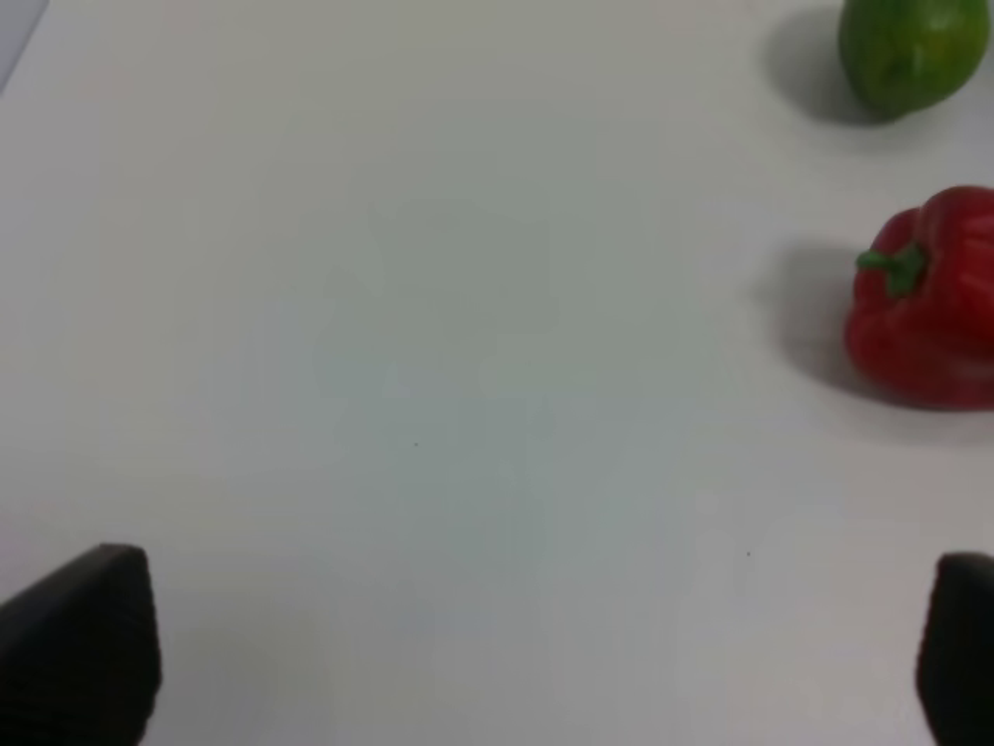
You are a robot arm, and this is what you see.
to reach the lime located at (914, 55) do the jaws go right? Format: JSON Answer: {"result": true}
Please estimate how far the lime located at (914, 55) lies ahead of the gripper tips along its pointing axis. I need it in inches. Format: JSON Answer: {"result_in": 13.3}
